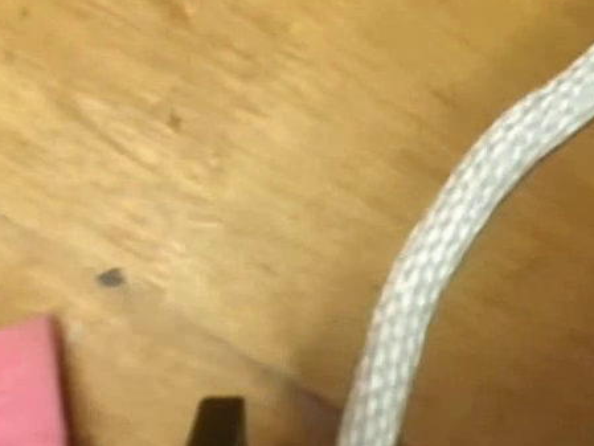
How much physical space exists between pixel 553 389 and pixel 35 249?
125 mm

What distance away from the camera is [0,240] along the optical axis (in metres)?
0.227

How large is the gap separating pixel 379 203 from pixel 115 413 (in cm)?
7.8

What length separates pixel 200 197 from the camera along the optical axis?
229mm

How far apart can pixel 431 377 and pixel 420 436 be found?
0.014m

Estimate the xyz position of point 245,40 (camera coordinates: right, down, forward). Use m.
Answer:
(-0.012, -0.043, 0.234)

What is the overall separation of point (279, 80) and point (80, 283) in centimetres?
6.7

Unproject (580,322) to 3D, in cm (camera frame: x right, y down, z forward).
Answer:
(6.7, 2.3, 22.6)

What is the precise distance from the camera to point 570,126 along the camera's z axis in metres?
0.225

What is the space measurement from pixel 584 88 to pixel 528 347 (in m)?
0.061

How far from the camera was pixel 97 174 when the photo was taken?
0.229 metres

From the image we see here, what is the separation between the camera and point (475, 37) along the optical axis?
23.5cm

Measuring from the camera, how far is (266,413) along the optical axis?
22.3 centimetres

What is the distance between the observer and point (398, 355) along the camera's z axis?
0.213m

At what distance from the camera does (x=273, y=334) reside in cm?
22.5

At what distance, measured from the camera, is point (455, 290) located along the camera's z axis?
0.227 metres

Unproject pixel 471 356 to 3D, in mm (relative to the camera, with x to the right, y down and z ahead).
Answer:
(41, 31, 225)

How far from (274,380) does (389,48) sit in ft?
0.273
